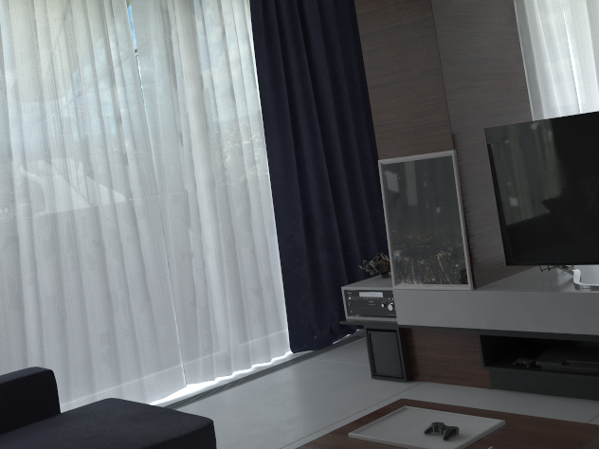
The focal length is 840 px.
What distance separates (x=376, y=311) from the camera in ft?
15.7

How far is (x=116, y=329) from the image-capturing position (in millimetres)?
4750

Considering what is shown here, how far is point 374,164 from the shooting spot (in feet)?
21.0

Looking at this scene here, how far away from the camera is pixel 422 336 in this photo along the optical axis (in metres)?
4.59

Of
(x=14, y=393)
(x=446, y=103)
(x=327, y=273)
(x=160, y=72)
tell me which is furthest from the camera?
(x=327, y=273)

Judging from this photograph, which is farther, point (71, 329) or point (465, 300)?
point (71, 329)

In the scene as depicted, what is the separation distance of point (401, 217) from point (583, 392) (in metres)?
1.22

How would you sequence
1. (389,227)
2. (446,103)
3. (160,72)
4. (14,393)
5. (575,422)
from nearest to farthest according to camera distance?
(575,422), (14,393), (446,103), (389,227), (160,72)

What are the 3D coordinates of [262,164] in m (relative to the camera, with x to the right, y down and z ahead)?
(-0.25, -0.40, 5.60)

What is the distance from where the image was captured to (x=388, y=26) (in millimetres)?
4398

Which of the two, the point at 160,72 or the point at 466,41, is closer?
the point at 466,41

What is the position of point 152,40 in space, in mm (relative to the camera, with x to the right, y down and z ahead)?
(-907, -1131, 5037)

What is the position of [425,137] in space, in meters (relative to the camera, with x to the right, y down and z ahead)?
(0.65, -0.45, 4.35)

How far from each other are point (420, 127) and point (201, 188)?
61.6 inches

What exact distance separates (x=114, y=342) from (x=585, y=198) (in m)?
2.60

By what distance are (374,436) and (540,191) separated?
5.89 ft

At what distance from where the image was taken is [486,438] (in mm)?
2683

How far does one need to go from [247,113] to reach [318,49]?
84cm

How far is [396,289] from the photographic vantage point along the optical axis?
461 cm

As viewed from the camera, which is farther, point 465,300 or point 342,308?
point 342,308

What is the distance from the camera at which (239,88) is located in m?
5.49

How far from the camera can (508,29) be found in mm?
4669

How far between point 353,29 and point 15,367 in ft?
11.5
